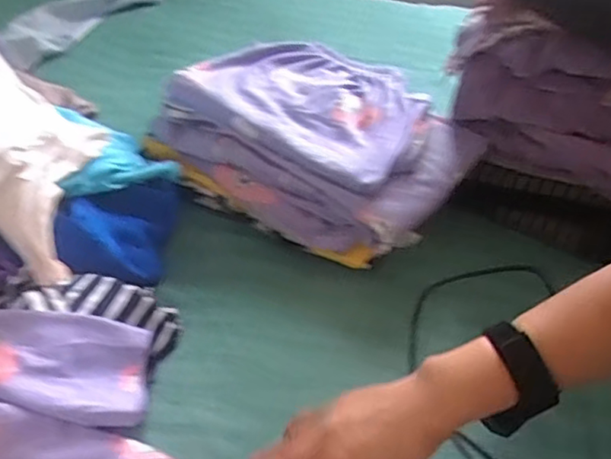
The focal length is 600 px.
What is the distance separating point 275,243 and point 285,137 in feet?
0.41

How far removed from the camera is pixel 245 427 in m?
0.52

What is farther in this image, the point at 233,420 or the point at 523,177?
the point at 523,177

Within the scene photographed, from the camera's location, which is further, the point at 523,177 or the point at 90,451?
the point at 523,177

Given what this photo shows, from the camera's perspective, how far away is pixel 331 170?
0.63 metres

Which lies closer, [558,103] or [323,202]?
[323,202]

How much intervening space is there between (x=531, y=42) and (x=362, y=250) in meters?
0.29

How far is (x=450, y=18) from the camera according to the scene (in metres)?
1.18

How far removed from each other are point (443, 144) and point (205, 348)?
14.09 inches

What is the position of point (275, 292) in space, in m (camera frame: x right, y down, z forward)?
(-0.034, 0.067, 0.630)

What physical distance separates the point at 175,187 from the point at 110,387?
10.40 inches

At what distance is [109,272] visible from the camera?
56.7cm

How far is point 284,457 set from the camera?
464 mm

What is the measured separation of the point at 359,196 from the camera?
2.034 ft

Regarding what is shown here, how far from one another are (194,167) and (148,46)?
1.401ft

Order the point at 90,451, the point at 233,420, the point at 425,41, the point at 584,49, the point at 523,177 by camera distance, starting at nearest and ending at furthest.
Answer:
the point at 90,451 → the point at 233,420 → the point at 584,49 → the point at 523,177 → the point at 425,41

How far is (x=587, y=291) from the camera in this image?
440mm

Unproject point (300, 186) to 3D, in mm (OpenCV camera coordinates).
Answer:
(-7, -43, 642)

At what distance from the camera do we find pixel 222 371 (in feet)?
1.81

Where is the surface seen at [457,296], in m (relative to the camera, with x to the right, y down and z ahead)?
(0.157, 0.072, 0.649)

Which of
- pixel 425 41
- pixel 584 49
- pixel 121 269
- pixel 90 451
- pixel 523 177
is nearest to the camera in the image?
pixel 90 451

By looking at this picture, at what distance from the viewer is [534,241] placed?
0.74m

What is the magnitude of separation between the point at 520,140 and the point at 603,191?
0.10 meters
